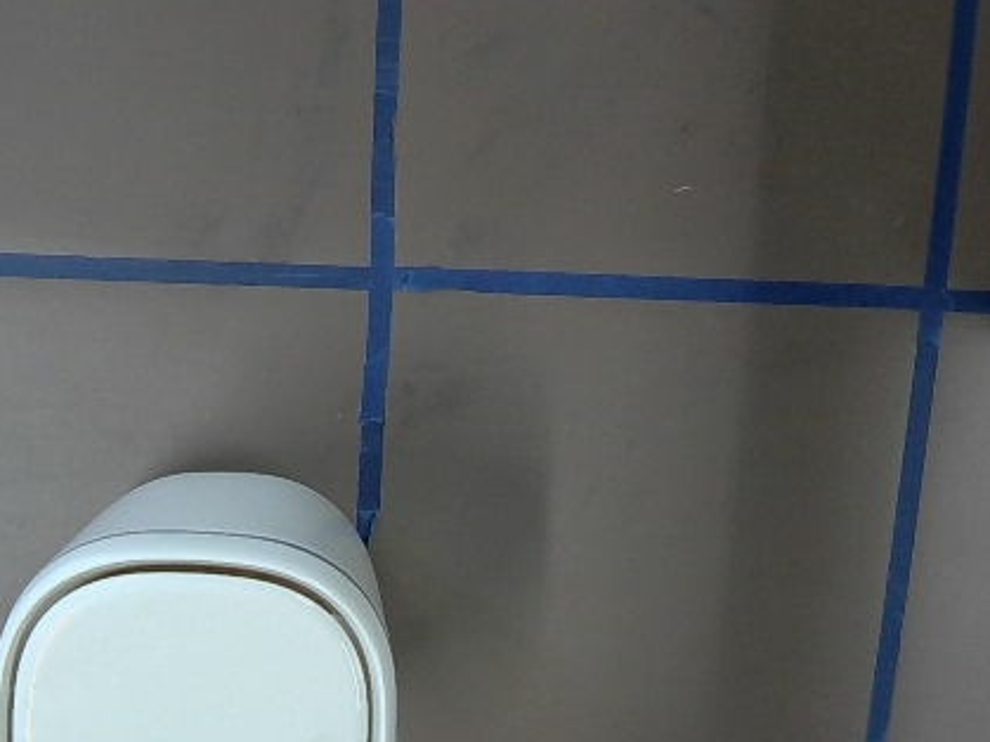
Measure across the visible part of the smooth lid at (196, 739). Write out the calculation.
Physical span: about 11.3 cm
Edge pixels: (12, 739), (367, 739)
Apparent span = 367 - 12 = 355 px
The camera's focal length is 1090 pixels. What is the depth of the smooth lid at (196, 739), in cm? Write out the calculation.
Depth = focal length * physical span / apparent span = 1090 * 11.3 / 355 = 34.7 cm
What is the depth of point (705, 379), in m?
0.47
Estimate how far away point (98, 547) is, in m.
0.35
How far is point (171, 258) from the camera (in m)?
0.46
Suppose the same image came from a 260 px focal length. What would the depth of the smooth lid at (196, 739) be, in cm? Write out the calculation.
Depth = focal length * physical span / apparent span = 260 * 11.3 / 355 = 8.3 cm
